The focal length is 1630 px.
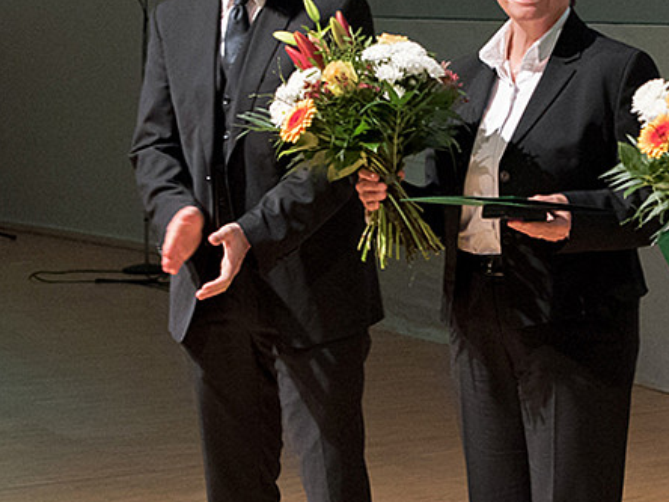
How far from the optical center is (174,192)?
3.72 m

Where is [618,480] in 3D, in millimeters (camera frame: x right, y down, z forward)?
(562, 455, 3191)

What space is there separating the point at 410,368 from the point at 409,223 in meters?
5.08

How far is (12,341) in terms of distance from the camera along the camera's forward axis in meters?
8.93

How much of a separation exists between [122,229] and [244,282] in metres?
8.94

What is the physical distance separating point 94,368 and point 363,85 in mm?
5217

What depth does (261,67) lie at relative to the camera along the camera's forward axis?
371 cm

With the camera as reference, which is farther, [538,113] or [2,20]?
[2,20]

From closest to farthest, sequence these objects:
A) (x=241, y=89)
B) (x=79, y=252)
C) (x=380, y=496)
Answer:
1. (x=241, y=89)
2. (x=380, y=496)
3. (x=79, y=252)

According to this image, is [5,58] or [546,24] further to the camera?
[5,58]

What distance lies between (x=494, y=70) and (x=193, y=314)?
3.12ft

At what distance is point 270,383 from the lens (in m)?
3.90

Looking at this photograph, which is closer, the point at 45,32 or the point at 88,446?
the point at 88,446

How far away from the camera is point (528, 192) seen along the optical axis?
316 centimetres

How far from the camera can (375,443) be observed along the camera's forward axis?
669 cm

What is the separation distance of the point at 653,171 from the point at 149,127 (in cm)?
157

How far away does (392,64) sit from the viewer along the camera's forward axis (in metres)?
3.17

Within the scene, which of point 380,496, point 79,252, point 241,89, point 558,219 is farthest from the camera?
point 79,252

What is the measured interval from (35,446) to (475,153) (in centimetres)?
375

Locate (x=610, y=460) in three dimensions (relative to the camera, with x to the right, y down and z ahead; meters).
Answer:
(0.54, 0.41, 3.17)

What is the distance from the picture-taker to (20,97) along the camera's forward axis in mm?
13767

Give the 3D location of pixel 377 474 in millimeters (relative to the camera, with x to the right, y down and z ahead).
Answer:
(165, 852, 6229)

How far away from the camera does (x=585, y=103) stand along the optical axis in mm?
3155
